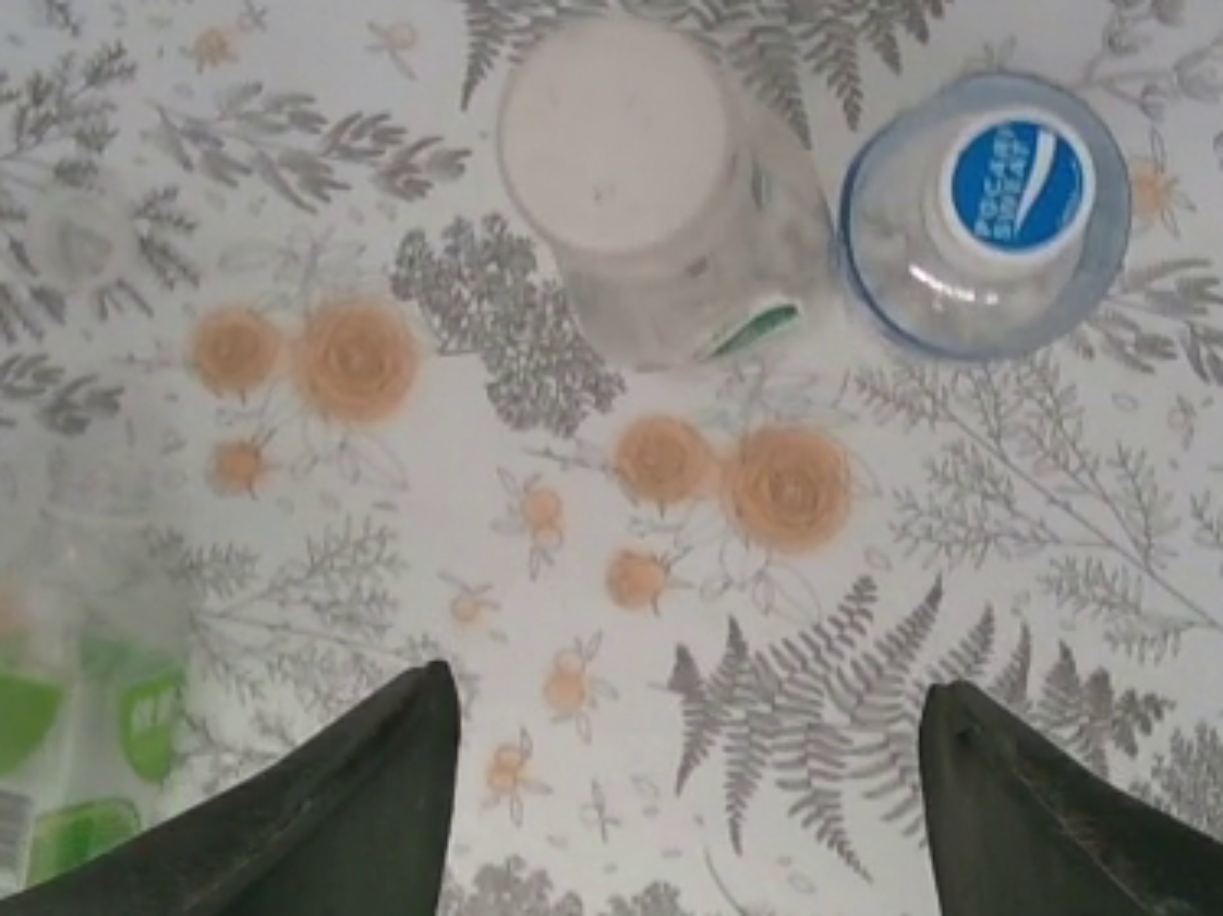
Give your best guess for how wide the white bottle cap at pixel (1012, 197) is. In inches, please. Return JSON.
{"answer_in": 1.2}
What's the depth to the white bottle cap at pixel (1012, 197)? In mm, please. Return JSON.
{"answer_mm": 242}
